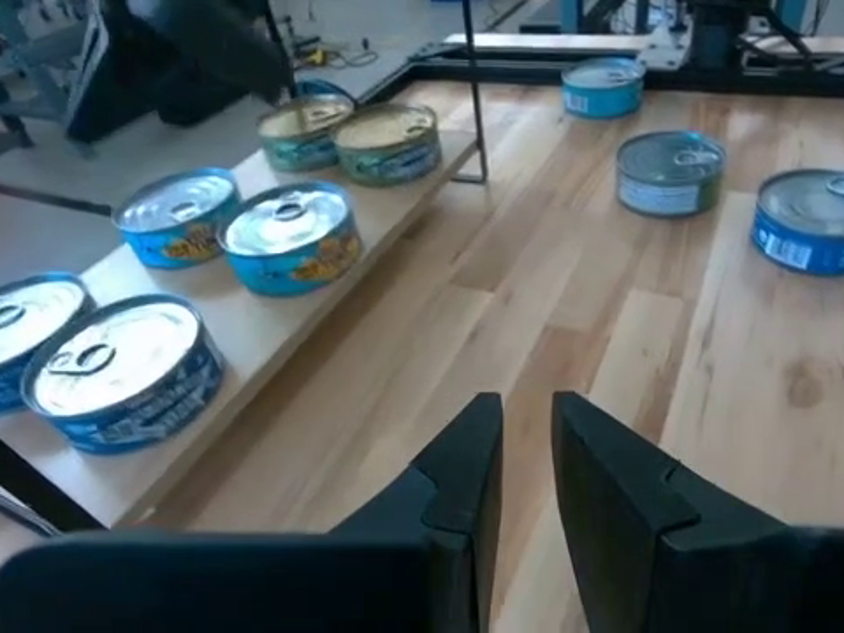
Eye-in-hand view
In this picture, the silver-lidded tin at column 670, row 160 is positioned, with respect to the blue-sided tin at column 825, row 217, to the left.
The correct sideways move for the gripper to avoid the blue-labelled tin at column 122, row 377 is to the right.
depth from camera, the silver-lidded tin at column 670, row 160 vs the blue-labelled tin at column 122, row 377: farther
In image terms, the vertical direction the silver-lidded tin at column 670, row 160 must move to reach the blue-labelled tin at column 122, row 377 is down.
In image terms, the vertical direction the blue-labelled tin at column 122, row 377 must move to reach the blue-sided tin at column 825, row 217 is up.
